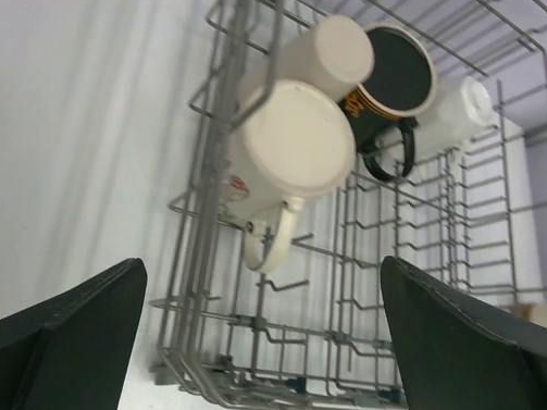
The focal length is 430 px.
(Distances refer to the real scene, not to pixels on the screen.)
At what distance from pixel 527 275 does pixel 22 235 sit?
0.784 m

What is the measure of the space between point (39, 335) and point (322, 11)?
595 millimetres

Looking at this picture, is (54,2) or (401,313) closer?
(401,313)

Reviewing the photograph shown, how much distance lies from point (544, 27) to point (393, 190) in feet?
0.994

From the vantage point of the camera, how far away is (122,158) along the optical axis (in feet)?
1.320

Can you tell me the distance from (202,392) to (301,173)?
0.173m

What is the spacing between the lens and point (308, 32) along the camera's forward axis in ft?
1.189

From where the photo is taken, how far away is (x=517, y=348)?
0.072 meters

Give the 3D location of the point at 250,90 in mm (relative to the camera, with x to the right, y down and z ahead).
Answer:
(-19, -94, 351)

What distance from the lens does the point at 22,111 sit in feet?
1.193

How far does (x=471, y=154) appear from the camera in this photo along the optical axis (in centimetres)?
72.8

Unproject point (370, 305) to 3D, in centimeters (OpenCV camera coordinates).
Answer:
(11.5, 11.9, 50.8)

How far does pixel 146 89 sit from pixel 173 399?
0.302m

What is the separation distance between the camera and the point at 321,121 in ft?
1.167

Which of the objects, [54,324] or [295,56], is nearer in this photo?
[54,324]

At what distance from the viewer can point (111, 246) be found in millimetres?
378

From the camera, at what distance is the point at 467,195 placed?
0.695 meters

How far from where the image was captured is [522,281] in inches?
29.23

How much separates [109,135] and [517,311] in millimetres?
652

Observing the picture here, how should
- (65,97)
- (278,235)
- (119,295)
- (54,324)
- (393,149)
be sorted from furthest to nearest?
(393,149) → (65,97) → (278,235) → (119,295) → (54,324)

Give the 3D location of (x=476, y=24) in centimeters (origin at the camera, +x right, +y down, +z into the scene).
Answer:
(27.9, -24.7, 59.2)

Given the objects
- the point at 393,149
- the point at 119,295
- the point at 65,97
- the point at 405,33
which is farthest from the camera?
the point at 393,149

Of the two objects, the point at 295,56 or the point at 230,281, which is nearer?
the point at 295,56
